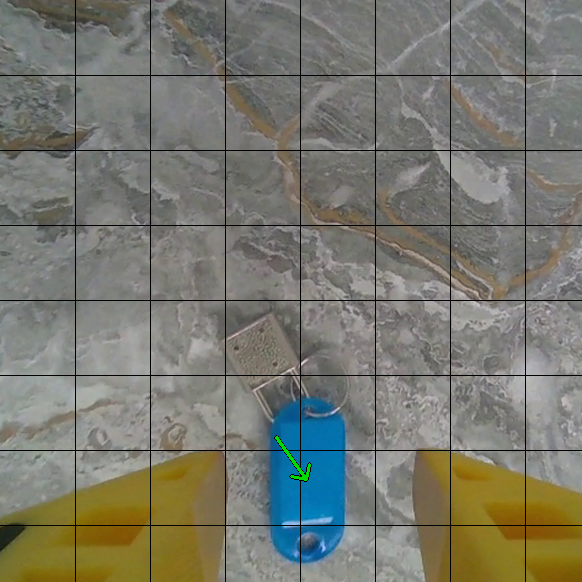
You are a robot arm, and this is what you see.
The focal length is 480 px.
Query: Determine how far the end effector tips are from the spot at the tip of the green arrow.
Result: approx. 4.9 centimetres
